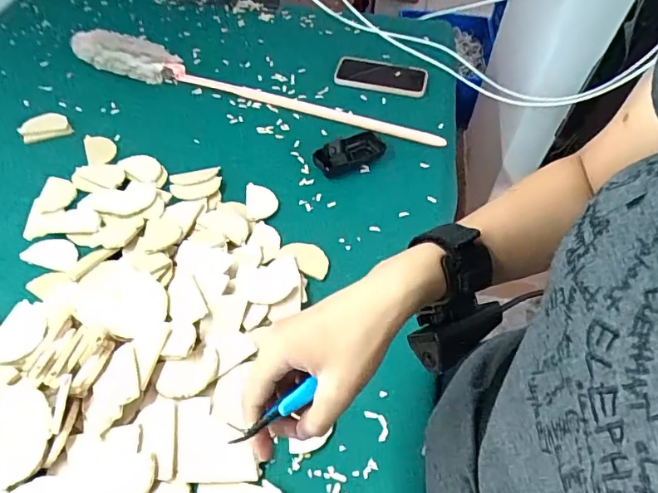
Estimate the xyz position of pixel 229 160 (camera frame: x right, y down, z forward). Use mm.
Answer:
(-150, -130, 728)

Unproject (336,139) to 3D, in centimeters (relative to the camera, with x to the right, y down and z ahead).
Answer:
(1.2, -16.3, 72.9)

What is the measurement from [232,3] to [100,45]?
28.9 centimetres

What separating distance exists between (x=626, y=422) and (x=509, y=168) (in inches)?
38.50

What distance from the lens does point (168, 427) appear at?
18.43 inches

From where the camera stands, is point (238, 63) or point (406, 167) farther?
point (238, 63)

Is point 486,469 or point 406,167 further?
point 406,167

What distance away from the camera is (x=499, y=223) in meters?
0.33

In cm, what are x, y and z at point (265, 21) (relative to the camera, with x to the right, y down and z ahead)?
(-13.0, -46.2, 98.8)

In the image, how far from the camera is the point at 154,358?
1.618 ft

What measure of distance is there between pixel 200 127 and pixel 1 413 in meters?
0.48

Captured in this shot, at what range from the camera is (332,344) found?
0.935 feet

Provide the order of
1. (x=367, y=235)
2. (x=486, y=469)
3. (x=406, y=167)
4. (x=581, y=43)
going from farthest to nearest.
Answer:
(x=581, y=43) > (x=406, y=167) > (x=367, y=235) > (x=486, y=469)

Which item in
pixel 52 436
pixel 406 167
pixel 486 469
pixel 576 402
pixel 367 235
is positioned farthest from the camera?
pixel 406 167

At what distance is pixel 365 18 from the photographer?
2.895 ft

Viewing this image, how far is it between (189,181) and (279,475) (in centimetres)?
40.5

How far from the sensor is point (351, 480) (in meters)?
0.46

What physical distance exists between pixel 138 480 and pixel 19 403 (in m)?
0.14

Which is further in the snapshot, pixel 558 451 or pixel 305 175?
pixel 305 175

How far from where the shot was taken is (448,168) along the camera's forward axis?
28.61 inches

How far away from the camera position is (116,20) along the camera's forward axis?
97.5 centimetres

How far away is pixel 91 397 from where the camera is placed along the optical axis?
461mm

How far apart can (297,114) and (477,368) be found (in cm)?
54.7
